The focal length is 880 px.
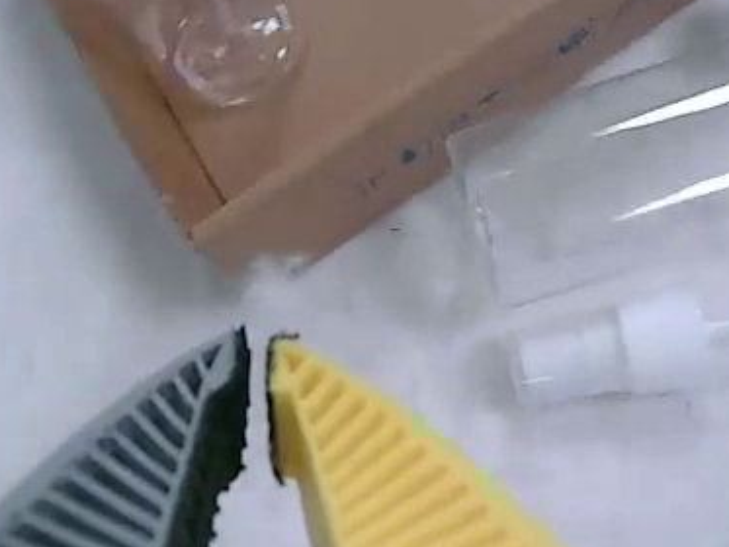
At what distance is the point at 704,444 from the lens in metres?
0.220

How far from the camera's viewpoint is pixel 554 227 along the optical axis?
0.803 feet

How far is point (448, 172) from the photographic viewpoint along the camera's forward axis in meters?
0.257

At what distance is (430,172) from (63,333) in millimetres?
125

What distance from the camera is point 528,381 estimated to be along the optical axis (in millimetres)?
230

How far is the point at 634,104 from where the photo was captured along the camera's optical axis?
245 millimetres

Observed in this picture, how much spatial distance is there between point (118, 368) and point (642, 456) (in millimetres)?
150

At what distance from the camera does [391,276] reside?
256 millimetres

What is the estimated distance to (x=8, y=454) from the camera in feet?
0.887

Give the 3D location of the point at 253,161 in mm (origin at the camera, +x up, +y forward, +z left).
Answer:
(35, 274, 35)

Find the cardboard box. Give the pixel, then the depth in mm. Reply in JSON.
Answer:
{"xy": [514, 110], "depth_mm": 251}

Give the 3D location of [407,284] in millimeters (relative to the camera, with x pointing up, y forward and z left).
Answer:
(-3, 255, -12)

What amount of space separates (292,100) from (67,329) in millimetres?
100

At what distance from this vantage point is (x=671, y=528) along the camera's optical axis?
0.719 ft

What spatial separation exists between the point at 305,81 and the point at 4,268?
0.115 m
